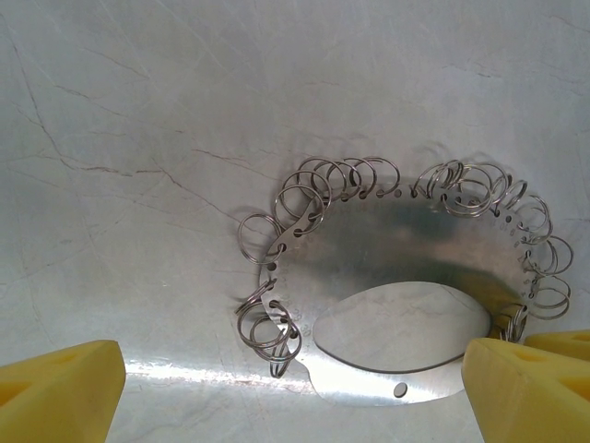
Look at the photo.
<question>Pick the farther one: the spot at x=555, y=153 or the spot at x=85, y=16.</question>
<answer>the spot at x=555, y=153</answer>
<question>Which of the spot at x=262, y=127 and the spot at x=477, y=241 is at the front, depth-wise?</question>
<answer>the spot at x=262, y=127</answer>
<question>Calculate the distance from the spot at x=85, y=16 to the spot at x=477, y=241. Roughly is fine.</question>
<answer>0.21 metres</answer>
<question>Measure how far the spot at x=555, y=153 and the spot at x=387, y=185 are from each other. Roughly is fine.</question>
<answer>0.12 metres</answer>
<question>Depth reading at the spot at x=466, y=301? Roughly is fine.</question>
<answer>0.20 metres</answer>
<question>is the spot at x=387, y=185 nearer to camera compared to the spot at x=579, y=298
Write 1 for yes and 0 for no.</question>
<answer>1</answer>
